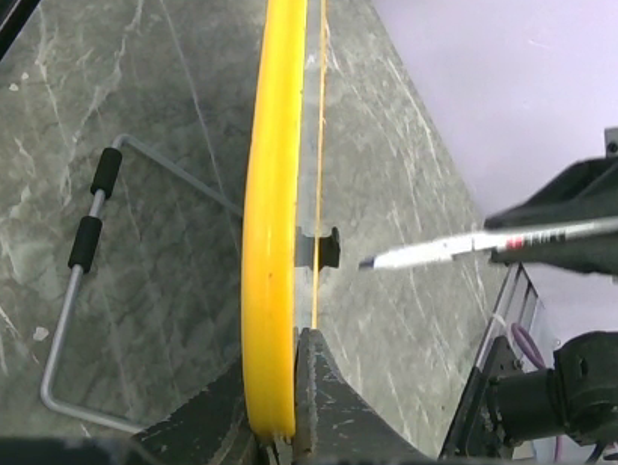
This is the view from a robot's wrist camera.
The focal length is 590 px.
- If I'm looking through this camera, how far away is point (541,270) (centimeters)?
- 80.9 cm or so.
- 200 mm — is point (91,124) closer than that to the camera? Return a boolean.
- False
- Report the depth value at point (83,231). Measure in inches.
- 11.1 in, roughly.
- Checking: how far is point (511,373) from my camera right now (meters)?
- About 0.624 m from the camera.
